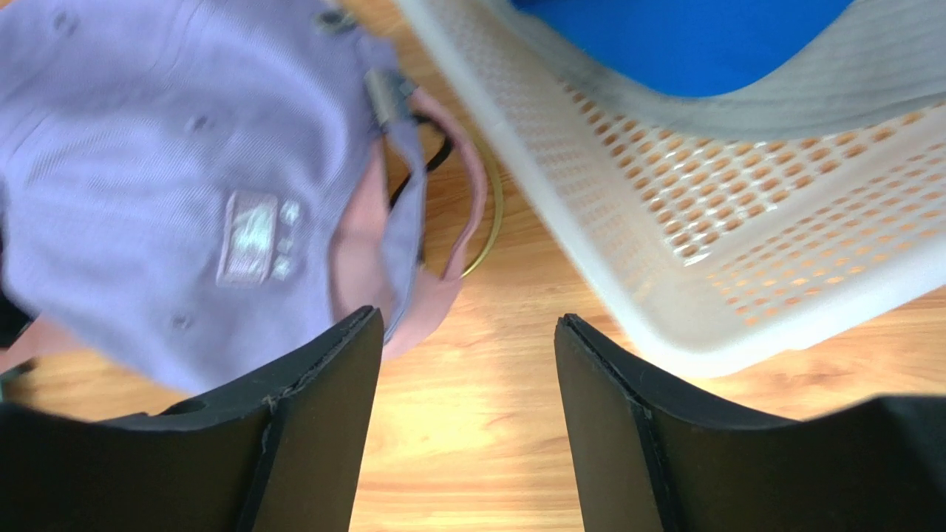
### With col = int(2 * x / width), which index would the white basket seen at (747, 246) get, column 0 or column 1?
column 1

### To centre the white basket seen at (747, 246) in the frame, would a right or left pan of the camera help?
right

